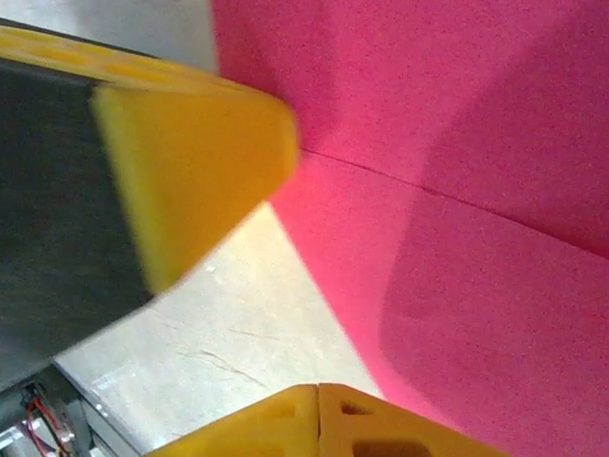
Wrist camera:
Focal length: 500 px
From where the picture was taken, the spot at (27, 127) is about 0.069 metres away.
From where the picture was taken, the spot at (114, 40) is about 0.140 metres away.
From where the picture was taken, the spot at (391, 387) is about 0.109 metres away.
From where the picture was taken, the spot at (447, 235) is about 0.085 metres away.
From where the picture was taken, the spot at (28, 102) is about 0.068 metres away.
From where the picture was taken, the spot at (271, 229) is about 0.120 metres away.
